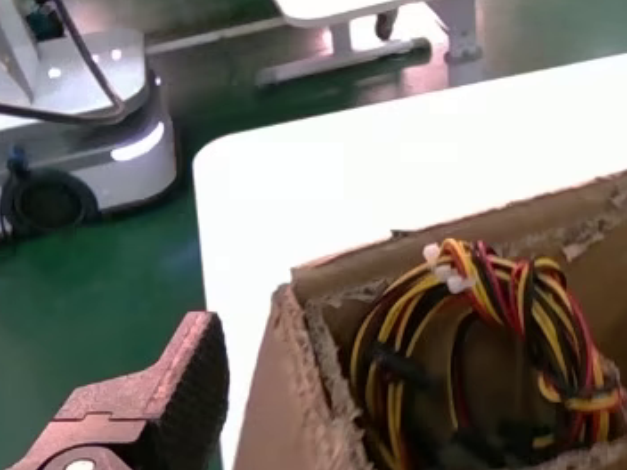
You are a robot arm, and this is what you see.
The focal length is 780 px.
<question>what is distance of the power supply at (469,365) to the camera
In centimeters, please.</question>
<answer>~28.8 cm</answer>
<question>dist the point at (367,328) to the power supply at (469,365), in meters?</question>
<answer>~0.044 m</answer>
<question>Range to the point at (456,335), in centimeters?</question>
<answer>~27.8 cm</answer>
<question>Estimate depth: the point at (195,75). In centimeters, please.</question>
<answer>~255.7 cm</answer>
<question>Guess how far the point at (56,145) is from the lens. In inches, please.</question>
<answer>~73.0 in</answer>
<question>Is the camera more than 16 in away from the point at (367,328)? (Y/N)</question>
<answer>N</answer>
